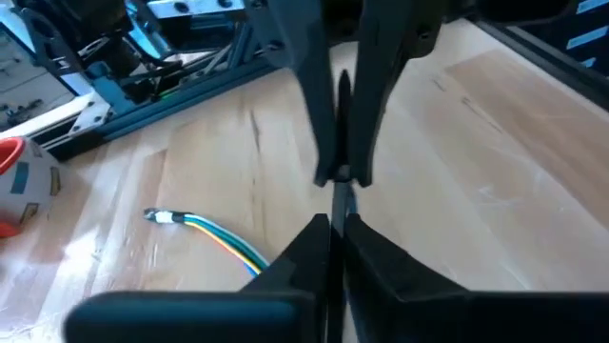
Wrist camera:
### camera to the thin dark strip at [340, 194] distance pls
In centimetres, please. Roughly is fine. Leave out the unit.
10

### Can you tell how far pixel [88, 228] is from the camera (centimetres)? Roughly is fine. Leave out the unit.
28

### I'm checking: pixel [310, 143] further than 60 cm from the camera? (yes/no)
no

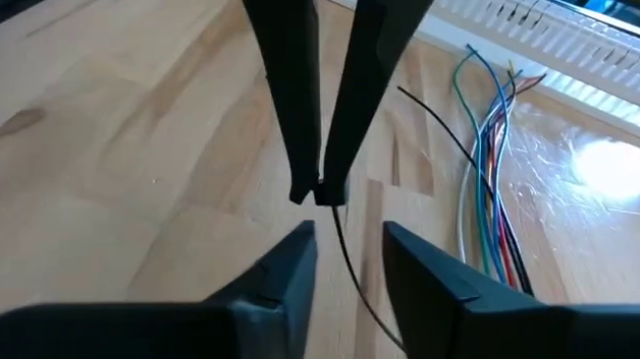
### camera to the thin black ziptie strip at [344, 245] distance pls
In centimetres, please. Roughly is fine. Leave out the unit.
16

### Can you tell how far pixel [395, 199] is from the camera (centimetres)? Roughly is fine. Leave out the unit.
19

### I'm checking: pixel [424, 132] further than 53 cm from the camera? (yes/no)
no

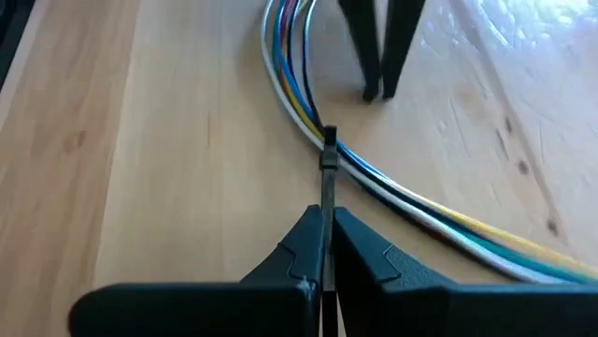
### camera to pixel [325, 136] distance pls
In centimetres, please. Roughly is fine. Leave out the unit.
13

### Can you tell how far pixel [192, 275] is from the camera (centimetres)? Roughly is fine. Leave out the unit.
10

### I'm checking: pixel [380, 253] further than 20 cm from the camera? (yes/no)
no

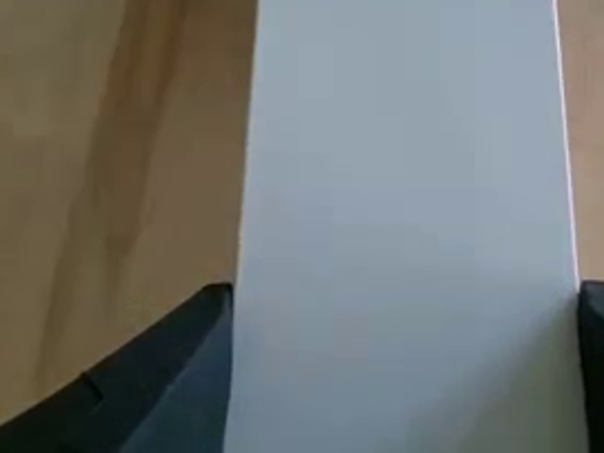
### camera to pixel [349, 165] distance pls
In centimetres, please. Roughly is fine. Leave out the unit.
10

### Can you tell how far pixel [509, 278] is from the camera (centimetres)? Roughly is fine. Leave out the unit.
9

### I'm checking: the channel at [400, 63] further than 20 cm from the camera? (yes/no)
no

